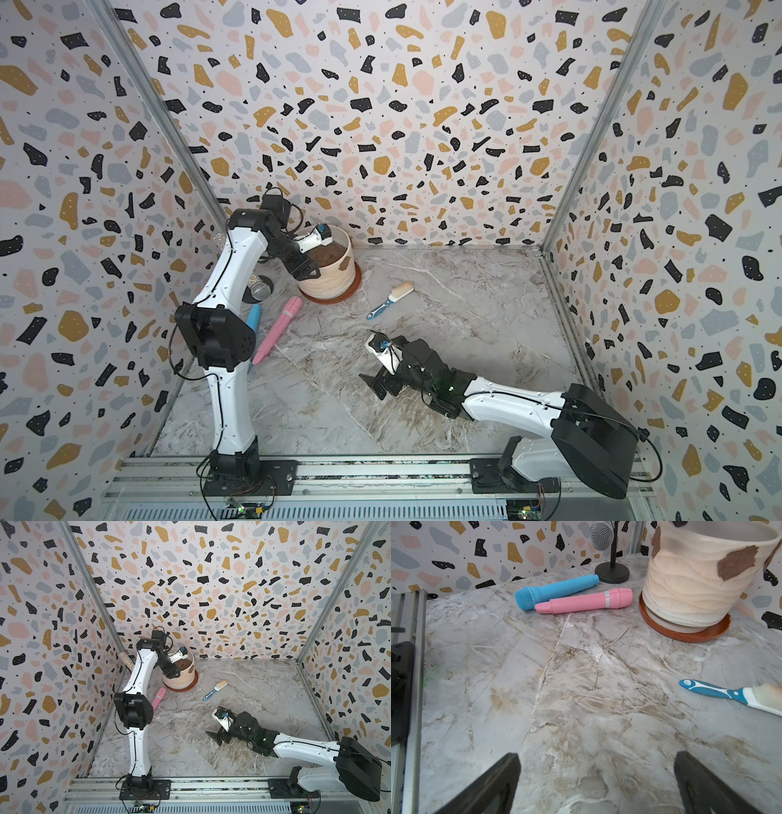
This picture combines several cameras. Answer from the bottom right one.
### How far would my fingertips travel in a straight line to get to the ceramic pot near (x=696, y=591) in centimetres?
31.6 centimetres

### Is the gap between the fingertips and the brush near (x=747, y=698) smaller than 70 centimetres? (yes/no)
yes

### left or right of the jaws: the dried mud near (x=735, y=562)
right

